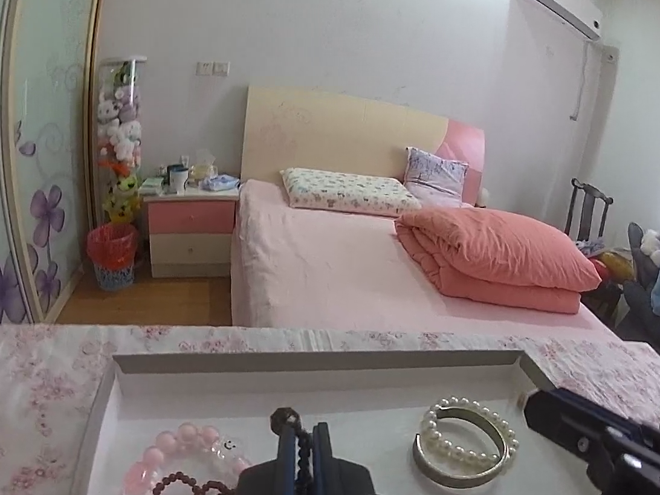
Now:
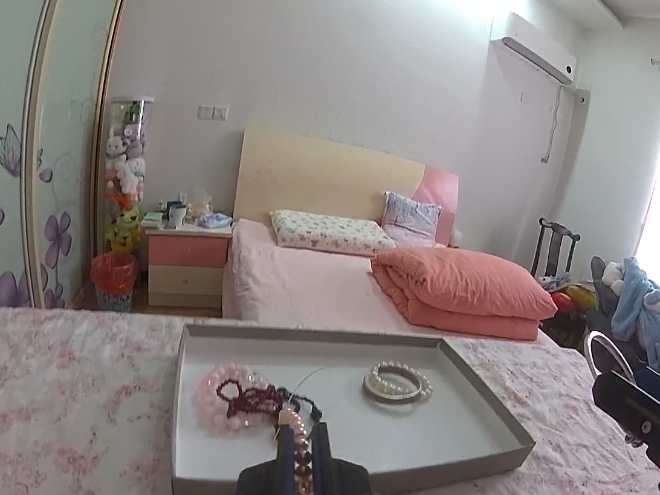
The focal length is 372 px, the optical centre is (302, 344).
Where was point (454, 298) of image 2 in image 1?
[494, 267]
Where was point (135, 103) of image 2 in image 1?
[126, 64]
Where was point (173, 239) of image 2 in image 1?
[174, 205]
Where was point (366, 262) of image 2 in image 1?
[389, 223]
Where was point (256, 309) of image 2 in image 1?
[265, 282]
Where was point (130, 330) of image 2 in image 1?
[54, 355]
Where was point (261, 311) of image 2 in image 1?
[270, 285]
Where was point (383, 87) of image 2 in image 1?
[399, 36]
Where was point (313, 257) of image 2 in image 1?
[330, 218]
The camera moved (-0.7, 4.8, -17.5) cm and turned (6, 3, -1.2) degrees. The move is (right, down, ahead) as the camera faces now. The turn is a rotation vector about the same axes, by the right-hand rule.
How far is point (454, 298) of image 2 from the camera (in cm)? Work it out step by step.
In image 1: (494, 267)
Lens distortion: too large to triangulate
Depth ~ 123.4 cm
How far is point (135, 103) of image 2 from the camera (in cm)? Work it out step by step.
In image 1: (126, 64)
Lens distortion: too large to triangulate
Depth ~ 154.0 cm
